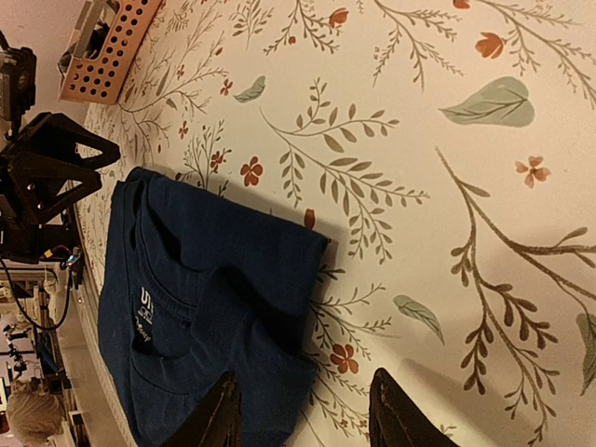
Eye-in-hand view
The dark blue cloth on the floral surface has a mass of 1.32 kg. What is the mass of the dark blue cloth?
The dark blue cloth has a mass of 1.32 kg.
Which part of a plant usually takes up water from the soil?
The roots
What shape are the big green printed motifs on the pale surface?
Leaf-shaped
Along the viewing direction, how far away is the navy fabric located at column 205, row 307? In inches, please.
approximately 5.3 inches
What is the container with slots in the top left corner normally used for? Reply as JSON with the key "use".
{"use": "holding or storing small items"}
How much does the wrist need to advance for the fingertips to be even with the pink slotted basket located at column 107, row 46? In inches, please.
approximately 12.0 inches
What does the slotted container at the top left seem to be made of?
Plastic
